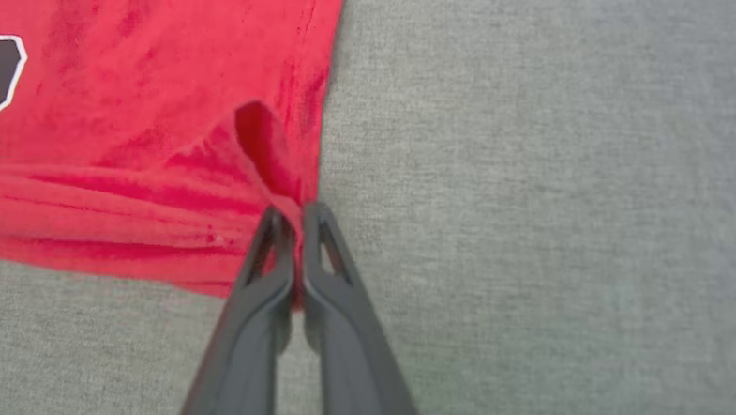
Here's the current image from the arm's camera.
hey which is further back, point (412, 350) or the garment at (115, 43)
The garment at (115, 43).
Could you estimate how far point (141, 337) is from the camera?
16.1 cm.
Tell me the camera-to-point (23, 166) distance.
16.7 cm.
